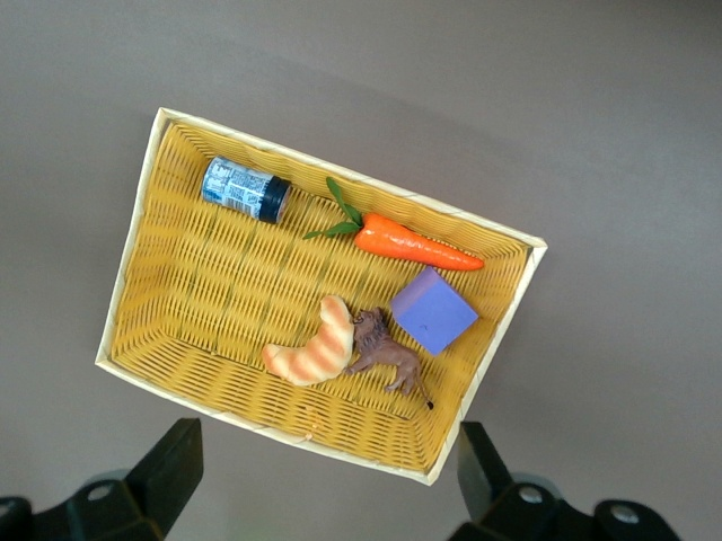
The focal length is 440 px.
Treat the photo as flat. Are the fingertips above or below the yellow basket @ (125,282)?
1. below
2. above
1
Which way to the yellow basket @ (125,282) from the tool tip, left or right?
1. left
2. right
1
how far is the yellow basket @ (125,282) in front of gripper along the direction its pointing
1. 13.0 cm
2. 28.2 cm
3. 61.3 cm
2
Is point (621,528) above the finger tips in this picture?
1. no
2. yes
1
